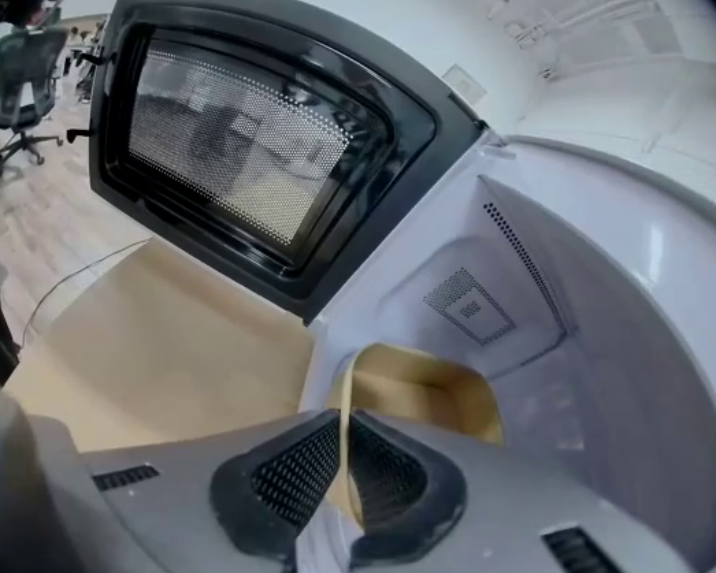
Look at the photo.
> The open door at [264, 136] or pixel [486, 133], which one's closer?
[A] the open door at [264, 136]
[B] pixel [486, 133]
B
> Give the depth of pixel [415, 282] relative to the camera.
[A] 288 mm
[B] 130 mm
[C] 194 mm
C
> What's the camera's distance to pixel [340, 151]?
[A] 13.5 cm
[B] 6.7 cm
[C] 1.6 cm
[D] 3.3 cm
A
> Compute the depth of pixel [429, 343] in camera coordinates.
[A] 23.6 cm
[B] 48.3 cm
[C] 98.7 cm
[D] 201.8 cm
A
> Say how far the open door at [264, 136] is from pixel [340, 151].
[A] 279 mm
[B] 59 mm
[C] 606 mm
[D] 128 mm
B
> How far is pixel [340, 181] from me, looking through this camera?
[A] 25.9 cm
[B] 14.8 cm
B
